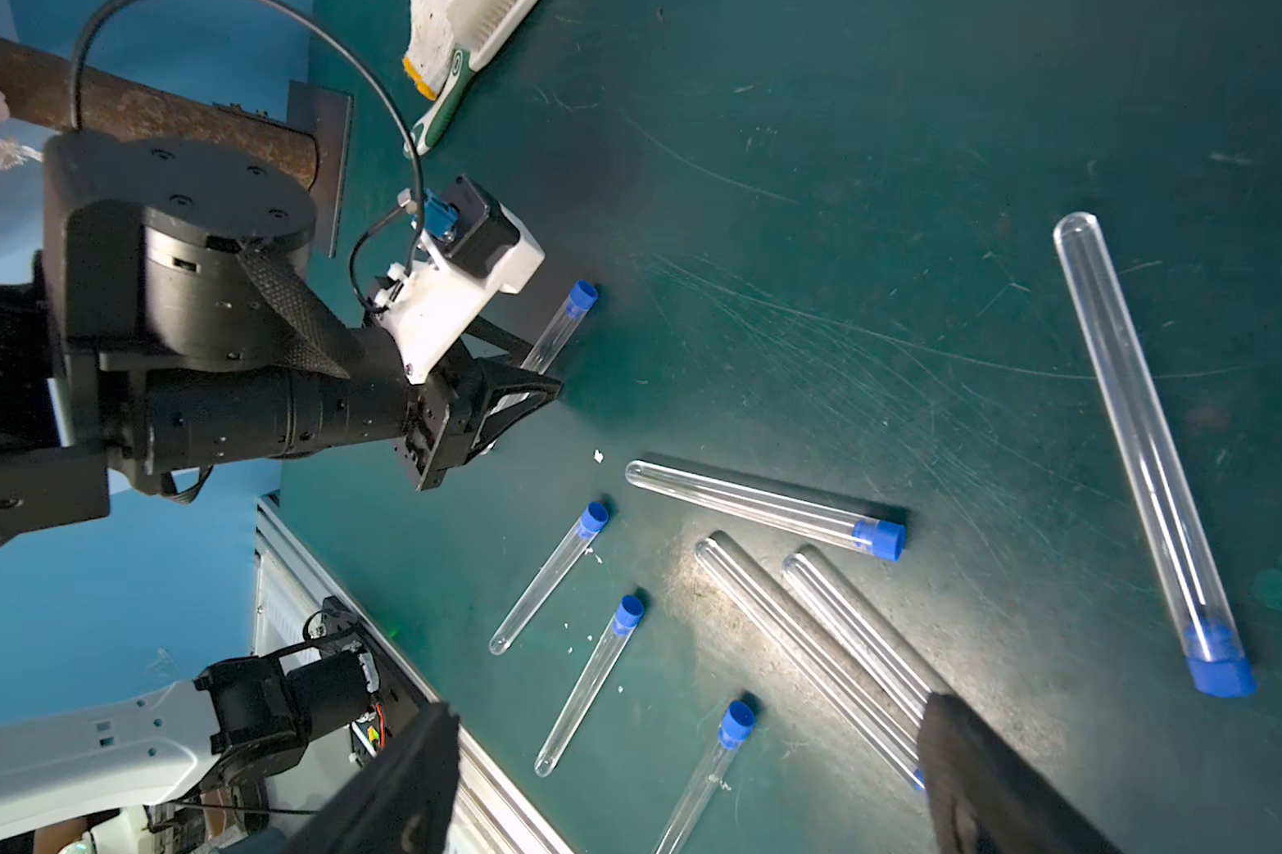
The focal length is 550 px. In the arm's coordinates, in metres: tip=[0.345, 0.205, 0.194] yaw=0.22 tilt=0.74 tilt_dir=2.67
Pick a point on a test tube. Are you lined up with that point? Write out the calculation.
Test tube: pixel (1177, 539)
Where the gripper would land if lowered straight down: (919, 541)
Gap right in the picture ≈ 0.086 m
Gap up in the picture ≈ 0.012 m
Picture right, in the arm's axes = (cos(yaw), sin(yaw)) = (cos(0.22), sin(0.22)) = (0.976, 0.218)
Picture up, in the arm's axes = (-sin(yaw), cos(yaw)) = (-0.218, 0.976)
Move = gap right * picture right + gap up * picture up = 0.086 * (0.976, 0.218) + 0.012 * (-0.218, 0.976) = (0.081, 0.030) m
Goal = tip + move = (0.345, 0.205) + (0.081, 0.030) = (0.426, 0.235) m
Distance to move = sqrt(0.081^2 + 0.030^2) = 0.086 m
Lined up (within 0.02 m)? 0.086 >= 0.02, so no
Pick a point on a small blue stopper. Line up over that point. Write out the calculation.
Small blue stopper: pixel (740, 716)
Where the gripper would land if lowered straight down: (919, 541)
Gap right in the picture ≈ -0.088 m
Gap up in the picture ≈ -0.099 m
Picture right, in the arm's axes = (cos(yaw), sin(yaw)) = (cos(0.22), sin(0.22)) = (0.976, 0.218)
Picture up, in the arm's axes = (-sin(yaw), cos(yaw)) = (-0.218, 0.976)
Move = gap right * picture right + gap up * picture up = -0.088 * (0.976, 0.218) + (-0.099) * (-0.218, 0.976) = (-0.064, -0.116) m
Goal = tip + move = (0.345, 0.205) + (-0.064, -0.116) = (0.281, 0.089) m
Distance to move = sqrt((-0.064)^2 + (-0.116)^2) = 0.132 m
Lined up before the move (within 0.02 m)? 0.132 >= 0.02, so no
